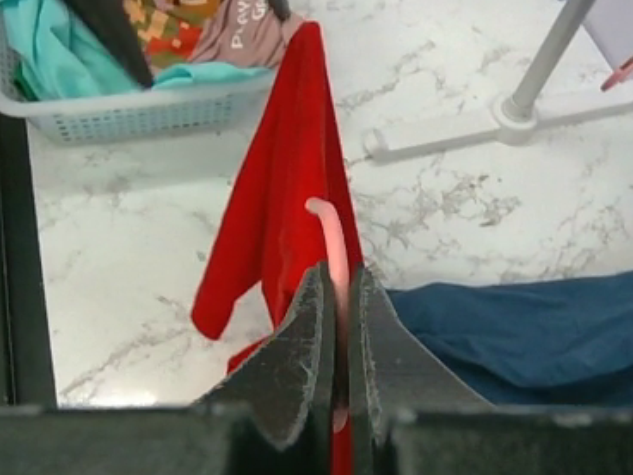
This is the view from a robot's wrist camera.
The range from the camera to the point at (x=442, y=61) is 0.809 m.
The range from the camera to the point at (x=136, y=198) is 0.664 m.
The range from the camera to the point at (x=186, y=61) is 0.656 m.
The range from the camera to the point at (x=104, y=81) is 0.631 m.
The range from the camera to the point at (x=69, y=379) is 0.575 m.
The range from the camera to the point at (x=510, y=317) is 0.615 m.
